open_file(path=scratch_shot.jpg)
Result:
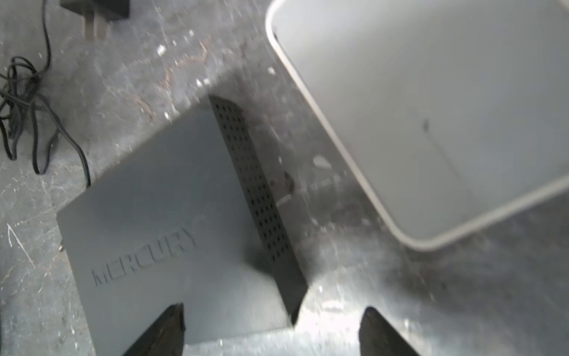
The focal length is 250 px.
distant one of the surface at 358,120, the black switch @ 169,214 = black switch @ 169,214
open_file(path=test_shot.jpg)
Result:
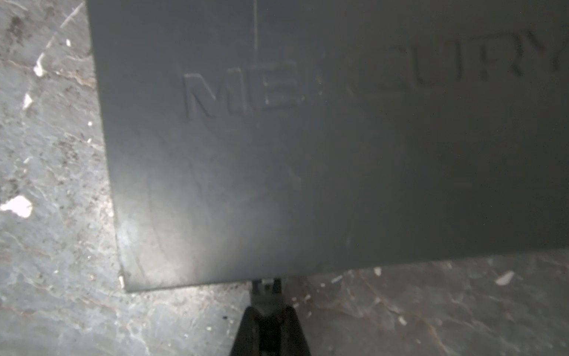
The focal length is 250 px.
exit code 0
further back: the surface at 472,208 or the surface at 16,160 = surface at 16,160
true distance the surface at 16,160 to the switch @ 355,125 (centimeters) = 12.7
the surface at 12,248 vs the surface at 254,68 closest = surface at 254,68
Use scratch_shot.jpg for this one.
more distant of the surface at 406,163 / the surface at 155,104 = surface at 155,104
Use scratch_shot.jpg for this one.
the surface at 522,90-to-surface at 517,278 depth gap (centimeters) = 2.2
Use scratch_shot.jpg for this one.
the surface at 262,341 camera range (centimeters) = 14.1
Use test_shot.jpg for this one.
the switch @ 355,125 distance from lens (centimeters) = 7.0
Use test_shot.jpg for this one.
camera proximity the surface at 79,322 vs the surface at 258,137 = surface at 258,137
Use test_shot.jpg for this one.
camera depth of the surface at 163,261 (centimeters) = 7.4
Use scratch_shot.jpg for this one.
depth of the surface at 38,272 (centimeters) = 24.6
